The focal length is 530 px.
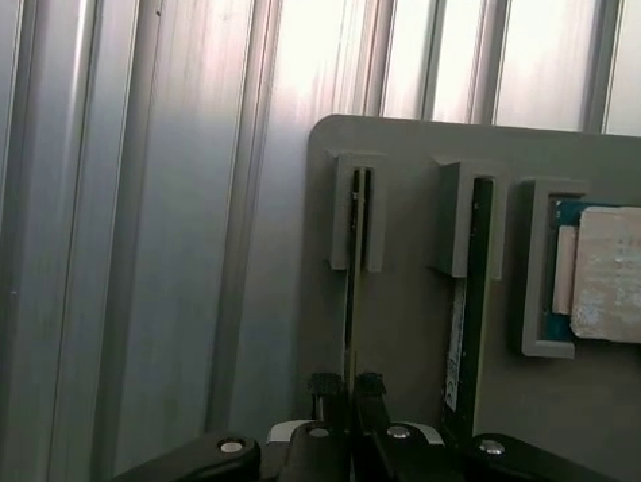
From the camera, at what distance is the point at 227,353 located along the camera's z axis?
0.19m

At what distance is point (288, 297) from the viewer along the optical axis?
0.19 meters

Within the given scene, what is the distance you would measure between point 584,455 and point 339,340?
0.09 metres

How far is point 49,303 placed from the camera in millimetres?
187

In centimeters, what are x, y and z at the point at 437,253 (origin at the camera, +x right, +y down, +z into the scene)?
(3.8, 0.4, 17.4)

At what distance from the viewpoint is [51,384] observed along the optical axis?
18.9 centimetres

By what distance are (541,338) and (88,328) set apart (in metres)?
0.15

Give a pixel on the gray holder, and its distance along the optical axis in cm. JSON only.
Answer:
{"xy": [406, 292], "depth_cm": 17.8}

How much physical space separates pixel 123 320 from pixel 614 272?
16.4 cm

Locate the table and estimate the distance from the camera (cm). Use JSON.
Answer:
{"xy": [150, 223], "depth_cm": 18.5}

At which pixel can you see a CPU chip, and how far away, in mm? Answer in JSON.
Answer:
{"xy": [630, 273], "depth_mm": 168}

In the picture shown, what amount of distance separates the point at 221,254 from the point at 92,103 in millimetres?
70

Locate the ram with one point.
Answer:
[351, 319]

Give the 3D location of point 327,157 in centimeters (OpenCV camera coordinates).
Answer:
(0.2, -2.8, 17.5)

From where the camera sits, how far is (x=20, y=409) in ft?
0.62

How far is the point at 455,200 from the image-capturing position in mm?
159

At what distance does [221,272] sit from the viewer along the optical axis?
0.19 m

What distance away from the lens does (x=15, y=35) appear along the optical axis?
0.18m
